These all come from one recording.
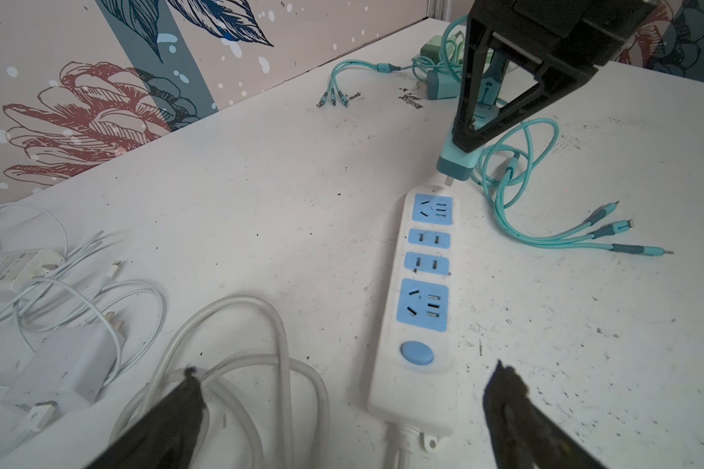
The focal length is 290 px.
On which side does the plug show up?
right
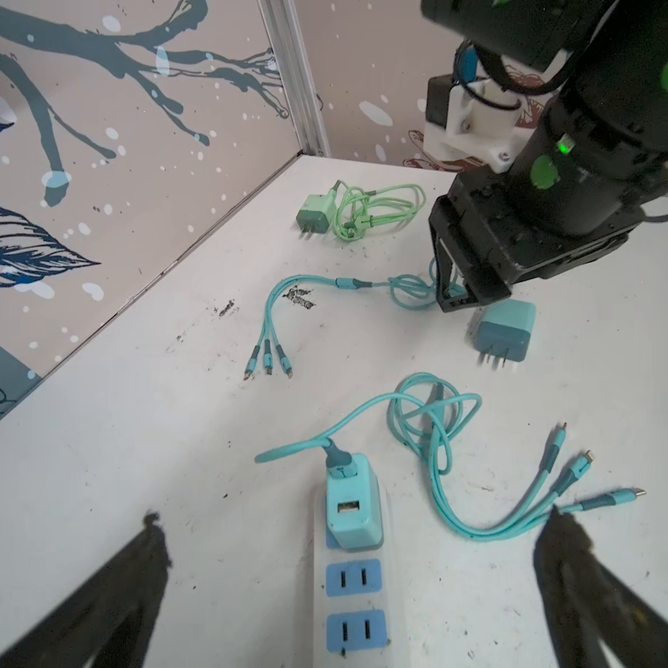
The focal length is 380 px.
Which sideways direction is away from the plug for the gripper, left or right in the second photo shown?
left
